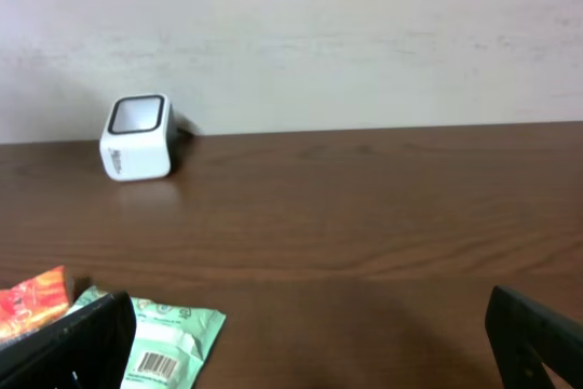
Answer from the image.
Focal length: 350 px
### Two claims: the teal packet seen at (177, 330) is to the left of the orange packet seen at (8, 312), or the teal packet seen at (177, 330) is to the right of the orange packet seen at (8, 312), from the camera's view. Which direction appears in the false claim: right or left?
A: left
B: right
A

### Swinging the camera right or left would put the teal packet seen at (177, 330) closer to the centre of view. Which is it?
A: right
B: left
B

